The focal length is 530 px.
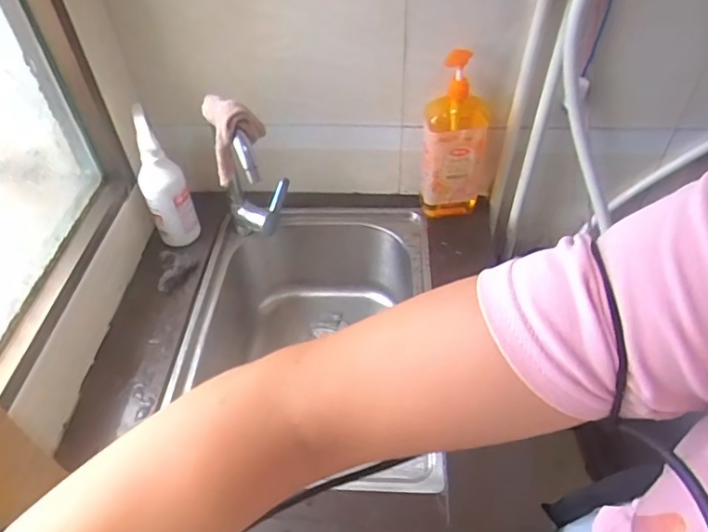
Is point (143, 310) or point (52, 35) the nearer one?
point (52, 35)

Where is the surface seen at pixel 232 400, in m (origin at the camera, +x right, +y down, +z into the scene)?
(-0.053, 0.059, 0.231)

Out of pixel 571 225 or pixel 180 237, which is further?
pixel 571 225

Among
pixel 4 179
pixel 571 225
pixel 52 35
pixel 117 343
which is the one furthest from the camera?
pixel 571 225

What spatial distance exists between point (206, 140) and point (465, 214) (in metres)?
0.50

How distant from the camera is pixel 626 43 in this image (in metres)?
0.78

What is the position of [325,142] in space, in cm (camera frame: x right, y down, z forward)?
(-5.2, -22.5, 96.4)

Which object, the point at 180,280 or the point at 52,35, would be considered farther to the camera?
the point at 180,280

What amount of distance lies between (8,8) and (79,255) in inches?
12.75

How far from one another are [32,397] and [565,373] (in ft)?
2.43

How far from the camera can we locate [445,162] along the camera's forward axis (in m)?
0.90

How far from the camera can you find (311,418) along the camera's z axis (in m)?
0.22

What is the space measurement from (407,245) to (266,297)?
0.31 metres

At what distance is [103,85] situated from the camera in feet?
2.82

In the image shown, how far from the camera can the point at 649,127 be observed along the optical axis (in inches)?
36.26

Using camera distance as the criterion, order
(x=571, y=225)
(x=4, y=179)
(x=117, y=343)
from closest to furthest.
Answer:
1. (x=117, y=343)
2. (x=4, y=179)
3. (x=571, y=225)

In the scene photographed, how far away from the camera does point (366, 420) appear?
0.22 metres

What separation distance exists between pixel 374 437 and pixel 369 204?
825mm

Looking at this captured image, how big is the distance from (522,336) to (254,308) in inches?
36.06

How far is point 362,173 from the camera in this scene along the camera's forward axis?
39.82 inches

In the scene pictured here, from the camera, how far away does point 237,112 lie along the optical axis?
26.96 inches

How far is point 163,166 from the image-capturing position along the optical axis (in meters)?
0.84

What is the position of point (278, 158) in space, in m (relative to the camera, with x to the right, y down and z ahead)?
(-0.141, -0.199, 0.980)
